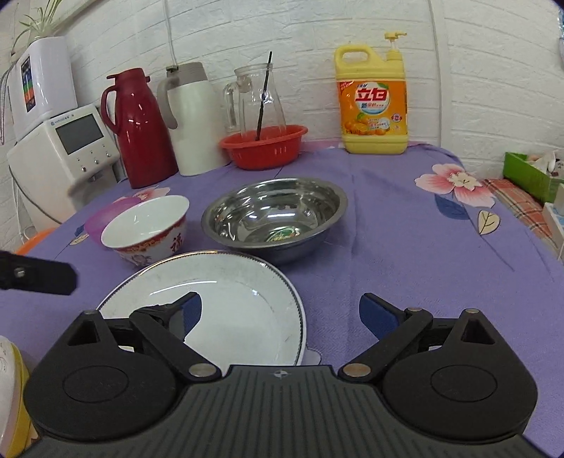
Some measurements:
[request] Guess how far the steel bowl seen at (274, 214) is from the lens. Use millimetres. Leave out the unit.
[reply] 294
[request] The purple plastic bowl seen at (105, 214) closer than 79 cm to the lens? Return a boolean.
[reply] true
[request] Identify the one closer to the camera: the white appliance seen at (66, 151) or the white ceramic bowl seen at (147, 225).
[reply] white ceramic bowl
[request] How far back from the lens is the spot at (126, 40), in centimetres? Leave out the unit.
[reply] 51.9
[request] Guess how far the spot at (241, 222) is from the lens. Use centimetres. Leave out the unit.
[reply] 28.7
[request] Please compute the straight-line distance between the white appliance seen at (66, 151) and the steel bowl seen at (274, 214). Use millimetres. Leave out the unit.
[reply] 652
